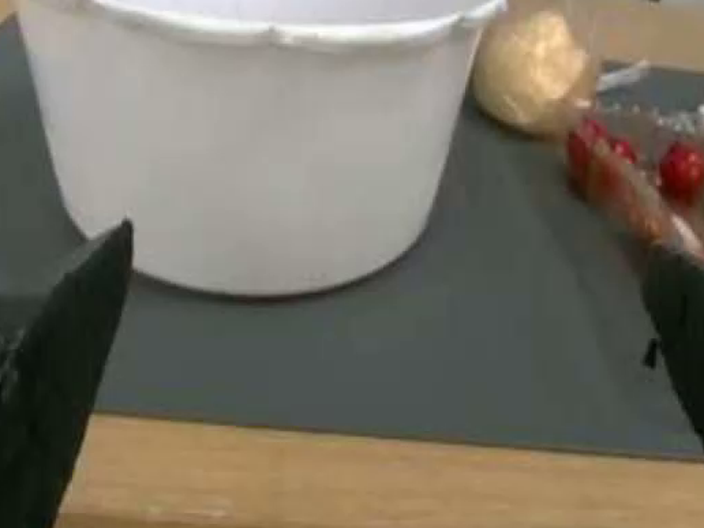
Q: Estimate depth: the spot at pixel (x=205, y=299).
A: 0.276 m
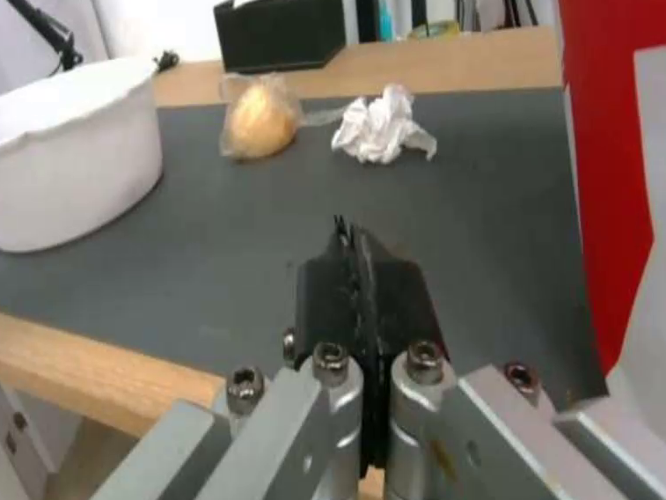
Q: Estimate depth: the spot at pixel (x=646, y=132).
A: 0.147 m
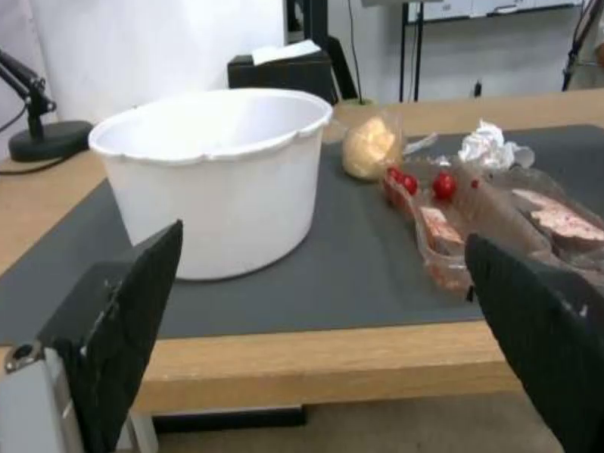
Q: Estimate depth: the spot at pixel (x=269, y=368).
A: 0.249 m
